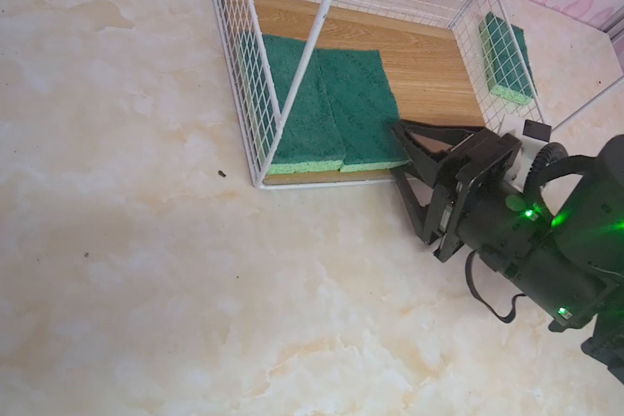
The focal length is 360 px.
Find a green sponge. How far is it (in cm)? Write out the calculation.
Pixel: (506, 77)
Edges: (499, 18), (513, 102)
Size in pixels = sqrt((513 - 499)**2 + (102 - 18)**2) = 85 px
Physical size ~ 11.5 cm
Depth = focal length * physical size / size in pixels = 360 * 11.5 / 85 = 48.7 cm
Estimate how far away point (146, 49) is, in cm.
29.8
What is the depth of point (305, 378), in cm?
28.2
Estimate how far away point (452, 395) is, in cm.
33.6
